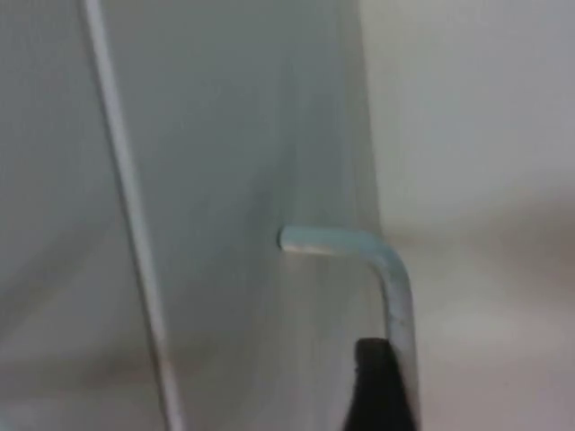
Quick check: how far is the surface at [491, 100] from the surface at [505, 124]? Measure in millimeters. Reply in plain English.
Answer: Taking depth into account, the surface at [491, 100] and the surface at [505, 124] are 7mm apart.
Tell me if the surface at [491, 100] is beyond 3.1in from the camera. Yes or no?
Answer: Yes
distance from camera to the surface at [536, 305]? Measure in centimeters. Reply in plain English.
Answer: Seen from the camera, the surface at [536, 305] lies at a depth of 15.3cm.
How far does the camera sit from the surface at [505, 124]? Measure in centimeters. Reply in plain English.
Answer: Along the camera's viewing axis, the surface at [505, 124] is 14.7cm out.
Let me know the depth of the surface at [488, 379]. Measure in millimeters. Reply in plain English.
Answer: From the lens, the surface at [488, 379] is about 167mm away.
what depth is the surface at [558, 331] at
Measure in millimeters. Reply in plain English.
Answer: The depth of the surface at [558, 331] is 152mm.
